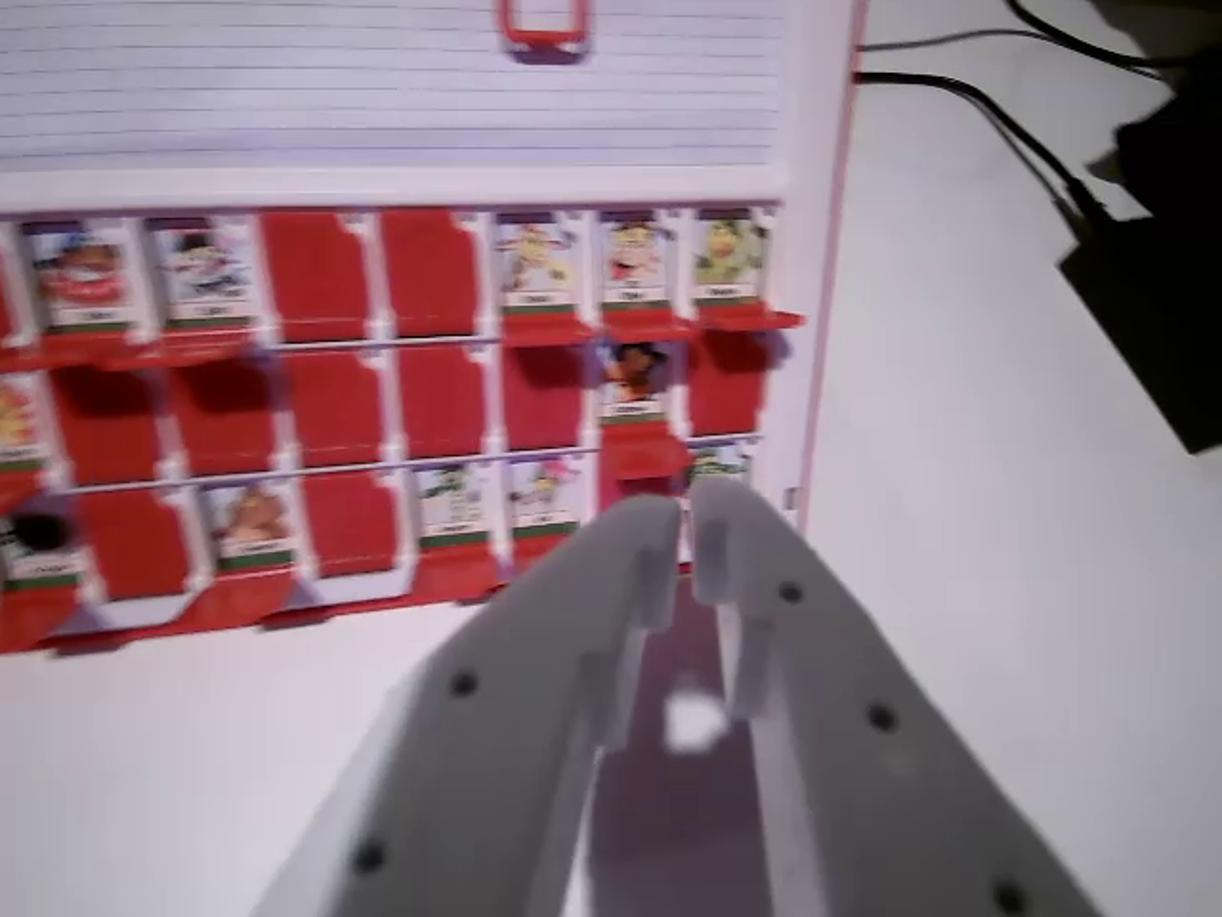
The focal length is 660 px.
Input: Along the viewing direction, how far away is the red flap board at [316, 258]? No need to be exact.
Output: About 19 centimetres
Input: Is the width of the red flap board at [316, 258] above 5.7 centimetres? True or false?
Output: False
